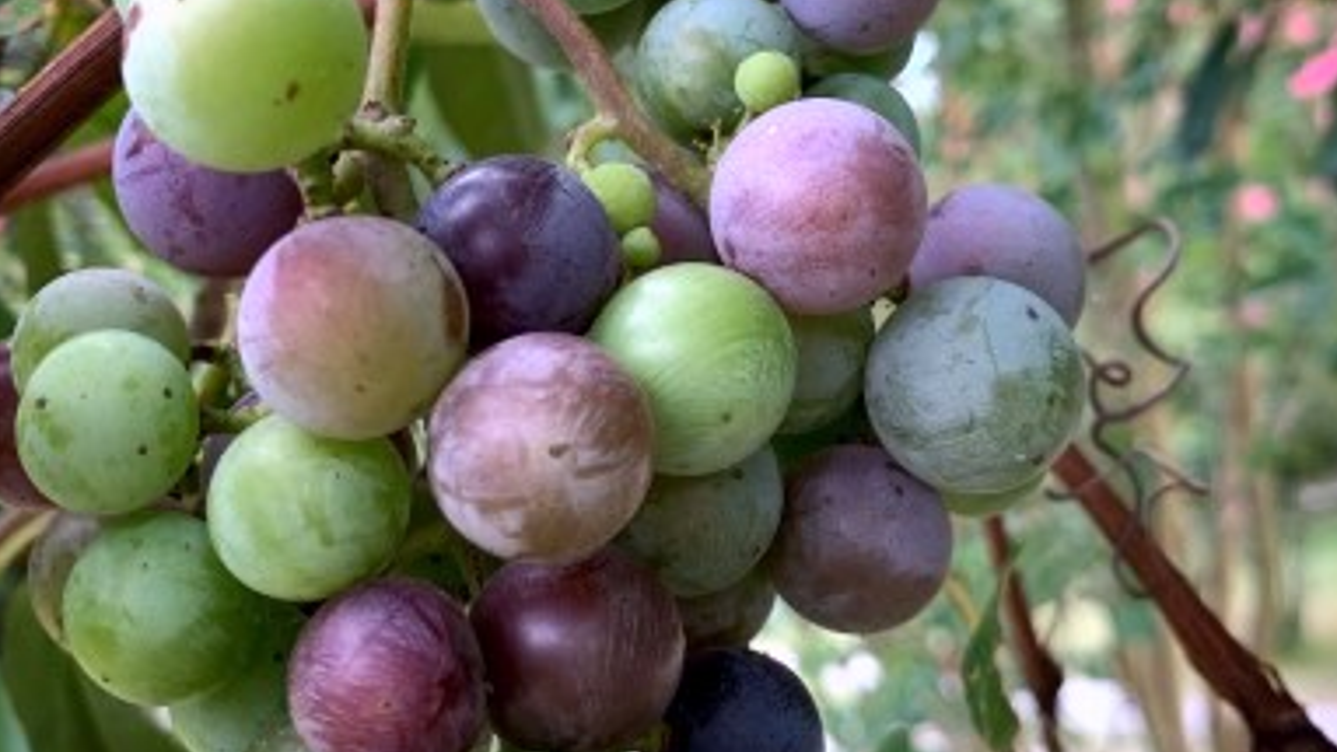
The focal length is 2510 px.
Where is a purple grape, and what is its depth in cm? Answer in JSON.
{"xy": [820, 204], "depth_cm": 18.3}
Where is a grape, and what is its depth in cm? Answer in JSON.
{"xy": [243, 50], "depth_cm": 16.9}
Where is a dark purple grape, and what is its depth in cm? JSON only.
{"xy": [386, 687], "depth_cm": 17.3}
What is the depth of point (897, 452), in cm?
19.8
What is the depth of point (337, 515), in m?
0.176
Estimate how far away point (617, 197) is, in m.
0.187
